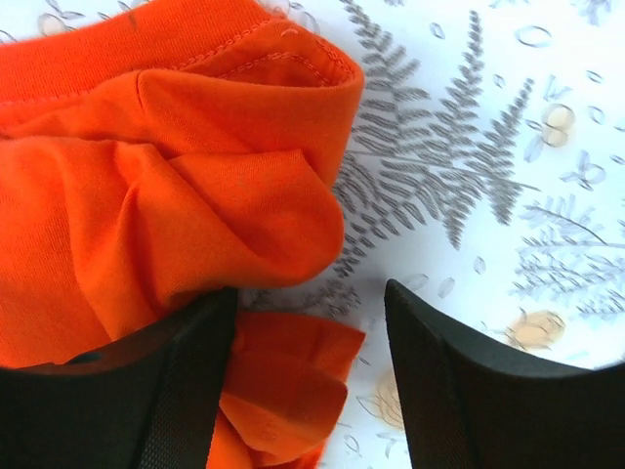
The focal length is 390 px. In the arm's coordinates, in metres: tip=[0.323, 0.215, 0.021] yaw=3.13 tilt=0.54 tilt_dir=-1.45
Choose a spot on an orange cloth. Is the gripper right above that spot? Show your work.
Orange cloth: pixel (174, 132)
Spot straight below the gripper: (310, 281)
Gap right in the picture ≈ -0.037 m
Gap up in the picture ≈ 0.061 m
Picture right, in the arm's axes = (cos(yaw), sin(yaw)) = (cos(3.13), sin(3.13)) = (-1.000, 0.012)
Picture up, in the arm's axes = (-sin(yaw), cos(yaw)) = (-0.012, -1.000)
Move = gap right × picture right + gap up × picture up = -0.037 × (-1.000, 0.012) + 0.061 × (-0.012, -1.000) = (0.036, -0.061) m
New position = tip + move = (0.323, 0.215) + (0.036, -0.061) = (0.359, 0.154) m
Length of the move = √(0.036² + (-0.061)²) = 0.071 m
Lined up (within 0.02 m)? 0.071 ≥ 0.02, so no
